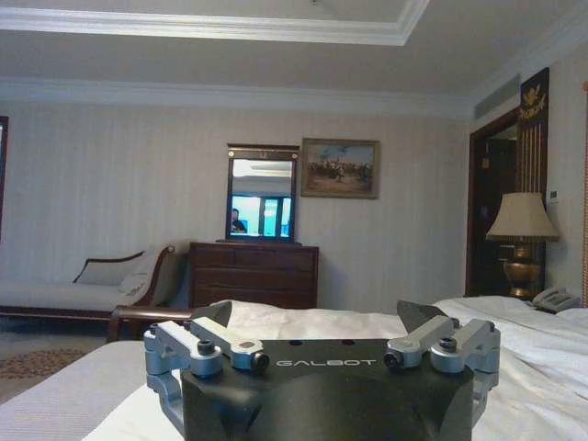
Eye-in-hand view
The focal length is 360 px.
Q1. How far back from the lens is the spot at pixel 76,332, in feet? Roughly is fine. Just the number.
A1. 11

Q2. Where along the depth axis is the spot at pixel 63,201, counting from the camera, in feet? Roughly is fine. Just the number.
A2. 12

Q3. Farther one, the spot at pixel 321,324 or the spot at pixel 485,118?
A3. spot at pixel 485,118

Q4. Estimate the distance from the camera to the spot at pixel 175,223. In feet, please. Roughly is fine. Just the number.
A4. 12

